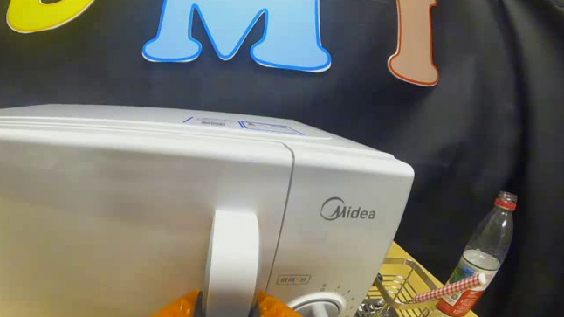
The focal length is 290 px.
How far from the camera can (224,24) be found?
45.1cm

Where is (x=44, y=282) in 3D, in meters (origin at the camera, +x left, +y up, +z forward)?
(0.132, -0.081, 0.106)

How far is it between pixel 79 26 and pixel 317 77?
47.3 centimetres

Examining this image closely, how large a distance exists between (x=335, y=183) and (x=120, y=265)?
0.360 feet

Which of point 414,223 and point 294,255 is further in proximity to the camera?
point 414,223

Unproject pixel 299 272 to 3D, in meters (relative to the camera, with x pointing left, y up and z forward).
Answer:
(-0.011, -0.064, 0.130)

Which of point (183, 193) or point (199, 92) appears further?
point (199, 92)

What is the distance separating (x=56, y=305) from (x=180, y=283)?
0.09 m

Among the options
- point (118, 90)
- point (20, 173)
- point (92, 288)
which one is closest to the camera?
point (20, 173)

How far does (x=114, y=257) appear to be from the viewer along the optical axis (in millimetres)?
110

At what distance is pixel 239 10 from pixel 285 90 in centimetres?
19.1

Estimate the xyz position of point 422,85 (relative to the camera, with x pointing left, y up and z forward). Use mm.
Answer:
(-291, 172, 517)

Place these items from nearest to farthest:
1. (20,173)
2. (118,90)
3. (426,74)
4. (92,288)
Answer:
(20,173) → (92,288) → (118,90) → (426,74)

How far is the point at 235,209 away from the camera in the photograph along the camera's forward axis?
0.12m

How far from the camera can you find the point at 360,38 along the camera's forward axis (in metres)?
0.49

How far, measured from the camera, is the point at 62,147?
95 millimetres

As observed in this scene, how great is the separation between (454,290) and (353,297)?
147 millimetres

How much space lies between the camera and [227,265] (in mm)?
97

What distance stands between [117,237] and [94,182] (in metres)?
0.03

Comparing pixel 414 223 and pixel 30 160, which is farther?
pixel 414 223

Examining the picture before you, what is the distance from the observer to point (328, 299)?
0.447ft

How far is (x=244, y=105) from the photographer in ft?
1.57

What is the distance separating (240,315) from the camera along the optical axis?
3.92 inches
